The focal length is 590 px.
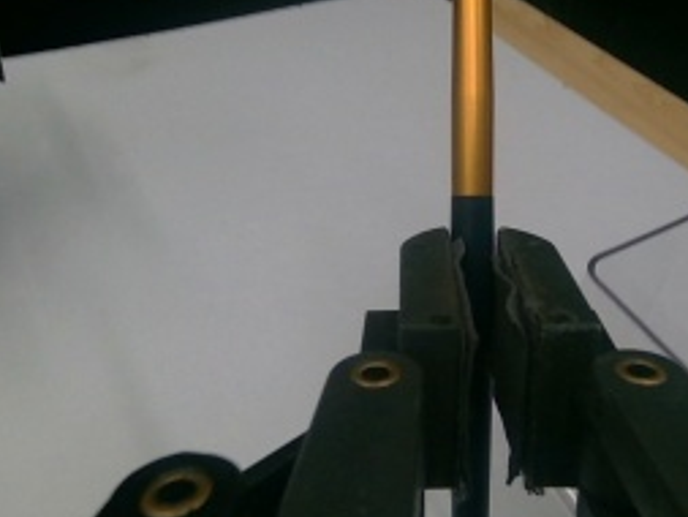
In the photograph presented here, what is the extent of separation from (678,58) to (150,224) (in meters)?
1.526

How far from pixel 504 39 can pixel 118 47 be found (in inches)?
12.33

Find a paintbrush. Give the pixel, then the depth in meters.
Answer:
[471,91], 0.086 meters

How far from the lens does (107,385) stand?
0.856 feet

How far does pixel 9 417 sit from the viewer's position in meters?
0.253

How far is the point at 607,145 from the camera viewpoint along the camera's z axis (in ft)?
1.202

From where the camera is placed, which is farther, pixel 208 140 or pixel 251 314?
pixel 208 140

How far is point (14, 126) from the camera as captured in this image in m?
0.389

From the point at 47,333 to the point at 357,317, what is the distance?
0.447 ft

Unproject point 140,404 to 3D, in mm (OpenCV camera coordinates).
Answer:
(-81, 59, 254)

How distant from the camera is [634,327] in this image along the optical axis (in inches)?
5.93

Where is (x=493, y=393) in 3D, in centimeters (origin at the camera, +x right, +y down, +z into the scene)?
(2.3, 2.1, 9.0)

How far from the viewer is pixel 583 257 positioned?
0.985ft

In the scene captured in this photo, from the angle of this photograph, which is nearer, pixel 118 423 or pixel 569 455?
pixel 569 455

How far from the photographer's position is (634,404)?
0.058 meters

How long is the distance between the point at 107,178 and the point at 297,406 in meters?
0.187

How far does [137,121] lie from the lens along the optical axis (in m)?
0.391

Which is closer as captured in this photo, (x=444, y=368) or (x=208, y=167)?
(x=444, y=368)
